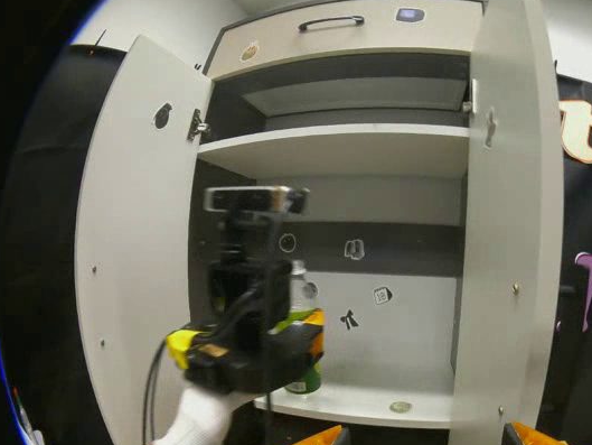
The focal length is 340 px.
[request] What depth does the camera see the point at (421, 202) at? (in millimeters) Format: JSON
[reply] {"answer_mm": 660}
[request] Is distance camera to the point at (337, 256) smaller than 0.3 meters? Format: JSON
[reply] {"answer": false}
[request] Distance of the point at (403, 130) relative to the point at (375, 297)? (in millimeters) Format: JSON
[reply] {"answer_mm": 408}
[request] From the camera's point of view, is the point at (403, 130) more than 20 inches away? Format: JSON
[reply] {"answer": false}
